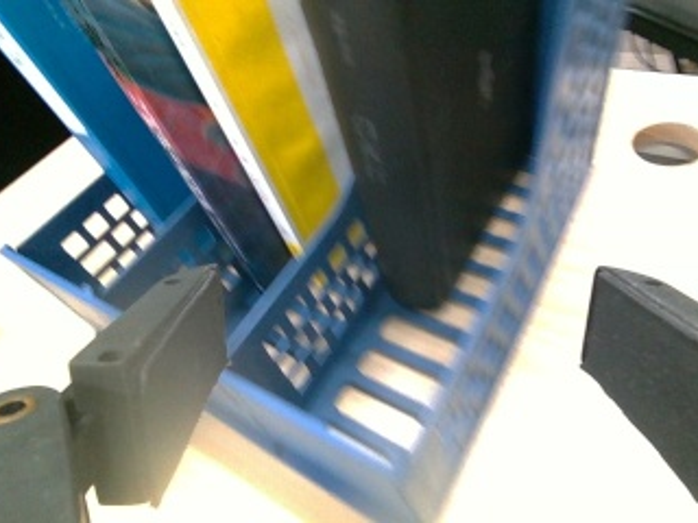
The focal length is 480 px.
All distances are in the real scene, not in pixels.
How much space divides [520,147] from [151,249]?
0.235 meters

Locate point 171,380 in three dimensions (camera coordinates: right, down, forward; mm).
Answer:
(-28, 19, 76)

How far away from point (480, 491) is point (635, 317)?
0.552 feet

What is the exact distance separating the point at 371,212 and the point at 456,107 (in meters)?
0.060

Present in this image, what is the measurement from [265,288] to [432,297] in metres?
0.105

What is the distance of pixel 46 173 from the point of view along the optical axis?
19.45 inches

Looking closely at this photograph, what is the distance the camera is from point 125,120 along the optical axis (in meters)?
0.258

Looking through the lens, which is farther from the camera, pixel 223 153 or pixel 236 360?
pixel 223 153

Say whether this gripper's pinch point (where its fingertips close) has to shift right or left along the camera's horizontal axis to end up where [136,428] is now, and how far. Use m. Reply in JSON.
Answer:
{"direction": "left", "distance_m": 0.042}

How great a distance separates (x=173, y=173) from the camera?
289 mm

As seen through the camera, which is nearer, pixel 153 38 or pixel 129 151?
pixel 153 38

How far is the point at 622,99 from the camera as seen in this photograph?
362mm

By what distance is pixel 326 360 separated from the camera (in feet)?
0.854

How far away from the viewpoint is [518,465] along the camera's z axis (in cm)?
22.0

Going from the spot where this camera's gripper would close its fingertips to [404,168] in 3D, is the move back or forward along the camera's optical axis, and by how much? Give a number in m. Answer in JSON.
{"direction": "forward", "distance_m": 0.083}

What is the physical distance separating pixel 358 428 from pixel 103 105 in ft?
0.699

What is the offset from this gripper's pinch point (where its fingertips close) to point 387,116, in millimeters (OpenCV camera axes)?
(3, -61, 66)

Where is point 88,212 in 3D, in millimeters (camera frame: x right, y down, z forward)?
(-161, -30, 296)

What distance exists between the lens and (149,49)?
0.641 feet

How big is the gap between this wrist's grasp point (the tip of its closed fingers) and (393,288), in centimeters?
15.9

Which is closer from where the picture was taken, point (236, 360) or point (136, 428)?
point (136, 428)

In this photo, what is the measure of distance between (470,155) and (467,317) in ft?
0.306

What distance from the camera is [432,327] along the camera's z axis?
0.273 meters

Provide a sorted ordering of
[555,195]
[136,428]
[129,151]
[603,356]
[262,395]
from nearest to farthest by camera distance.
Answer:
1. [136,428]
2. [603,356]
3. [262,395]
4. [555,195]
5. [129,151]

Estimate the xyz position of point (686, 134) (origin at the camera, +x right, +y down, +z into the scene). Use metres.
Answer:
(0.240, -0.091, 0.329)

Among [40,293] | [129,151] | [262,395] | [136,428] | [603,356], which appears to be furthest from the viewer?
[40,293]

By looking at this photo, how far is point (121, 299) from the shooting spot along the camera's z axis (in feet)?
0.783
